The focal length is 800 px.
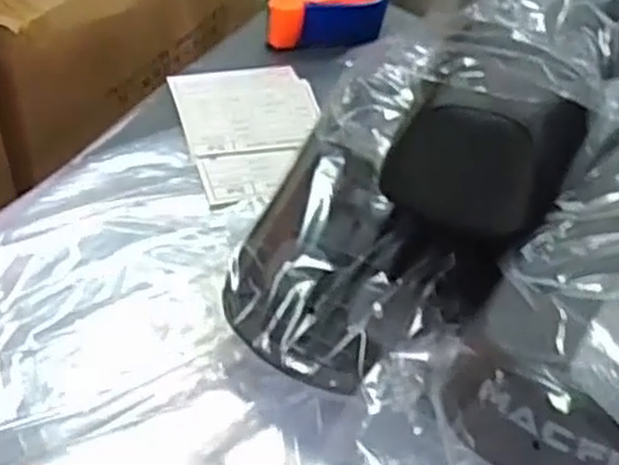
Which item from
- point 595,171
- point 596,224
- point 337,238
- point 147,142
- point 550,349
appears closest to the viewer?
point 550,349

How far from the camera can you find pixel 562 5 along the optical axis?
0.654m

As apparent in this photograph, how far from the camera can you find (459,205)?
0.562 m

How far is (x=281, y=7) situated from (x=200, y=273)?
1.168 ft

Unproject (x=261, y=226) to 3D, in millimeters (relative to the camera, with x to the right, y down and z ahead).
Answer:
(-39, -5, 652)

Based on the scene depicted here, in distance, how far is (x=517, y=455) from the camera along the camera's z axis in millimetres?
439

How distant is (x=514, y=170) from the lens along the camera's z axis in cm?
55.4

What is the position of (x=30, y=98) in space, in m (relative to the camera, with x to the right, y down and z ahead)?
(-0.484, -0.232, 1.396)

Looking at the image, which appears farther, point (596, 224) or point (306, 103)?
point (306, 103)

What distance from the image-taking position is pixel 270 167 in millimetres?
784

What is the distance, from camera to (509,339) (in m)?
0.474

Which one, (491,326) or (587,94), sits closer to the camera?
(491,326)

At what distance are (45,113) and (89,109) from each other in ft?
0.343

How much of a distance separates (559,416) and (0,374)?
411mm

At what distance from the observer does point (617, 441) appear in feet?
1.385

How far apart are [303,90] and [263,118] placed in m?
0.063

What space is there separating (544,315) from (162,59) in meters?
1.299

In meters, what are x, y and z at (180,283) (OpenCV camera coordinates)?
(-0.108, 0.043, 0.680)

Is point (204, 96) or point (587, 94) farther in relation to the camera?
point (204, 96)

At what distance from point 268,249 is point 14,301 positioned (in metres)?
0.214

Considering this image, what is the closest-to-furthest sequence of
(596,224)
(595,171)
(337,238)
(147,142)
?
1. (596,224)
2. (595,171)
3. (337,238)
4. (147,142)

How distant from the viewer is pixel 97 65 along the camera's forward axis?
4.879 feet

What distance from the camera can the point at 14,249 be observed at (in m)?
0.694
